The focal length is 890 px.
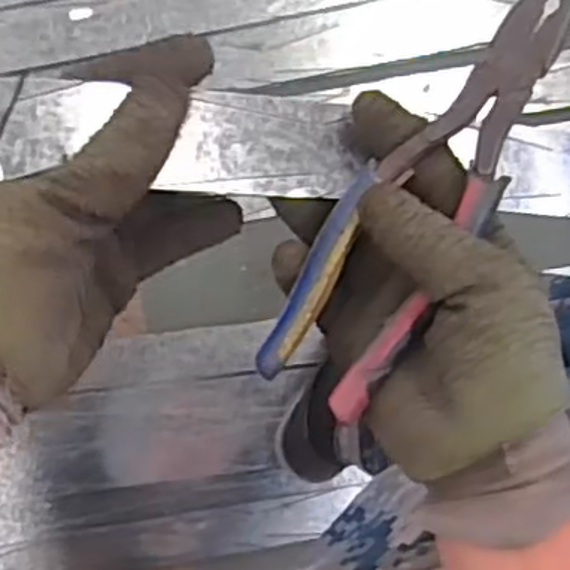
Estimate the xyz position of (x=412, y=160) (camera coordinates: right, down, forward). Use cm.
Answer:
(5.4, -5.2, 38.0)

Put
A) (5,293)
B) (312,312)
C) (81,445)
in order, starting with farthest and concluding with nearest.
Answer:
1. (81,445)
2. (312,312)
3. (5,293)

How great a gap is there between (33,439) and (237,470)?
19.3 centimetres

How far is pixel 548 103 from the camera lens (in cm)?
93.1

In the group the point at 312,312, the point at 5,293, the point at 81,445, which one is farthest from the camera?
the point at 81,445

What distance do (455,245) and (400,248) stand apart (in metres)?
0.02

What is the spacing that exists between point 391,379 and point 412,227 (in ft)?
0.22

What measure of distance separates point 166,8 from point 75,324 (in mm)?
591

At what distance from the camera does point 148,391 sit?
0.85 m

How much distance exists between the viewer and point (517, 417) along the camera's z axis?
0.34m

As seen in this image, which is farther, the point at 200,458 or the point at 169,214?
the point at 200,458

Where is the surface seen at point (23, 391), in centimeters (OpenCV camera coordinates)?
(-10.0, 4.1, 33.5)

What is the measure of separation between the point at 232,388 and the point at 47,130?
51.5 centimetres

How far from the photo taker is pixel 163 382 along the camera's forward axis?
0.85m

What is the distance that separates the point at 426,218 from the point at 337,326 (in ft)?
0.25

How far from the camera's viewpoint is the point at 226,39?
87.9 centimetres

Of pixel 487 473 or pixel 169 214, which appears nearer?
pixel 487 473

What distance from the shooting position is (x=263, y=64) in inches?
34.88

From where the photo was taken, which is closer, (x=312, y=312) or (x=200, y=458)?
(x=312, y=312)

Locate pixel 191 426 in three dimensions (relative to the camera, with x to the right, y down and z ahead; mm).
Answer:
(-90, 136, 846)

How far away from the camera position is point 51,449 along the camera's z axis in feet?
2.68

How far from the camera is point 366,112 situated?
1.252 feet

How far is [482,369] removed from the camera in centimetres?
34.2
